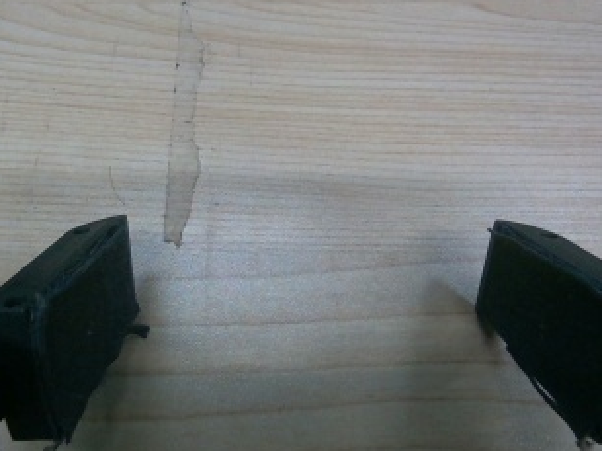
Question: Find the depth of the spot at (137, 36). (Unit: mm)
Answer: roughly 137 millimeters

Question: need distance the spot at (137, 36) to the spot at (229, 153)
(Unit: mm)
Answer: roughly 61 millimeters

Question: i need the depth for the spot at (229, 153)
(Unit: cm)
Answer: roughly 11.1 centimeters

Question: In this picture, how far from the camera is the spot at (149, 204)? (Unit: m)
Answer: roughly 0.093 meters

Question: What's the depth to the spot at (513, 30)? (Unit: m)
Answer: roughly 0.163 meters

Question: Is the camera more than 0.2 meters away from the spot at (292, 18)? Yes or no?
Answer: no

